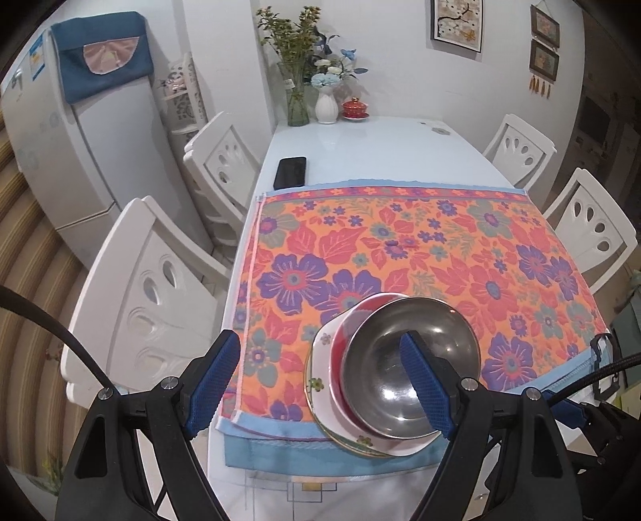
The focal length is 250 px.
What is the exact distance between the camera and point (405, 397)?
17.9 centimetres

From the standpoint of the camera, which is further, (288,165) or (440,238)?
(288,165)

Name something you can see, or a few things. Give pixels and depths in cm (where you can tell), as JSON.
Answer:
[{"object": "black phone", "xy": [291, 172], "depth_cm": 61.4}, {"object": "steel bowl", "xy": [377, 366], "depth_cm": 18.4}, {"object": "bare white table", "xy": [380, 148], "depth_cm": 70.5}, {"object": "floral cloth", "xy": [400, 249], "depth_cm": 41.5}, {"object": "red cup", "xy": [355, 109], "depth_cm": 84.4}, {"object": "red-rimmed bowl", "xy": [337, 359]}]

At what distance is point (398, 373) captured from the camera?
0.609 ft

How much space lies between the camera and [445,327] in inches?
7.18

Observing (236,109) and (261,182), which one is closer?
(261,182)

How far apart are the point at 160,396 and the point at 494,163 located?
1.295 metres

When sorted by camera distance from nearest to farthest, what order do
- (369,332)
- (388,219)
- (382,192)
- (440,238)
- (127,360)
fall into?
(369,332) → (127,360) → (440,238) → (388,219) → (382,192)

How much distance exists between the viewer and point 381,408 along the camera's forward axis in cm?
17.2

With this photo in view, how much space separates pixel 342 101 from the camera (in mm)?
905

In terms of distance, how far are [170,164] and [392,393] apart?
4.194 feet

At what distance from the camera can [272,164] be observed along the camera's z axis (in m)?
0.672

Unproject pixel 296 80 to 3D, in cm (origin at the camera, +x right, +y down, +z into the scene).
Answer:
(-8.4, -72.3, 74.8)

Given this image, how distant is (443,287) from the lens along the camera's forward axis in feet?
1.177

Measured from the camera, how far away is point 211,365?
0.283ft

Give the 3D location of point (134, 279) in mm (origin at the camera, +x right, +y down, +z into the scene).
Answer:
(-279, 19, 297)

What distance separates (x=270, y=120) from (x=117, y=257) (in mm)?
784

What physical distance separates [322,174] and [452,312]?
522 mm
